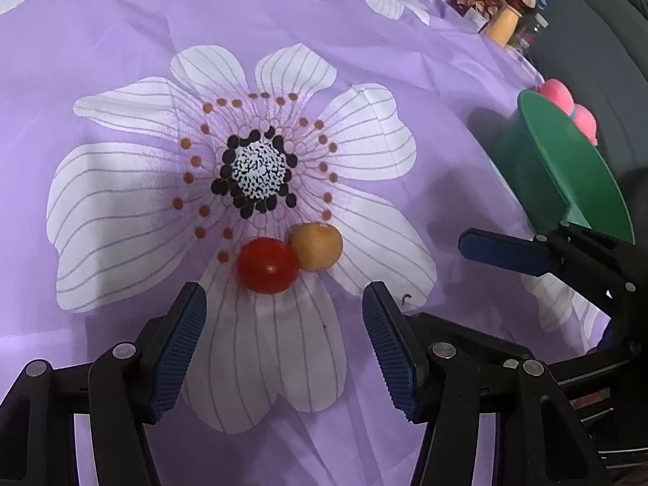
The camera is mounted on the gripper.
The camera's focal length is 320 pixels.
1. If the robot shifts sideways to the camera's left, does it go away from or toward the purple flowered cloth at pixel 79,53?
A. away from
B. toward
B.
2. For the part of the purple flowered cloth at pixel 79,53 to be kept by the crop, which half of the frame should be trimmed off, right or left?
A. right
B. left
A.
